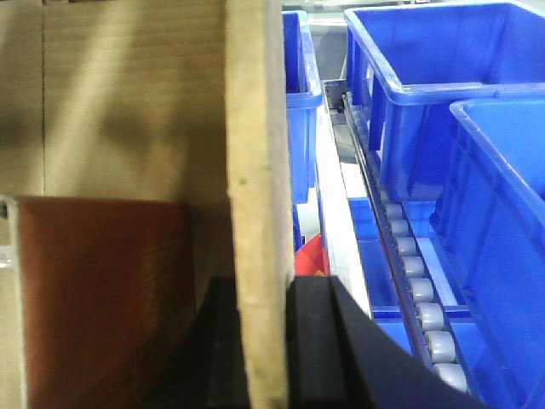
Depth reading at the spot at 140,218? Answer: 174 millimeters
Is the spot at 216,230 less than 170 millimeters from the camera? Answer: no
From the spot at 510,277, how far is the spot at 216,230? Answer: 277 millimeters
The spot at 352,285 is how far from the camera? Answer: 487 millimeters
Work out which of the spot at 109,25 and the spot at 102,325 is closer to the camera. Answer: the spot at 102,325
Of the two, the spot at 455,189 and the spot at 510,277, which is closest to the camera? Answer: the spot at 510,277
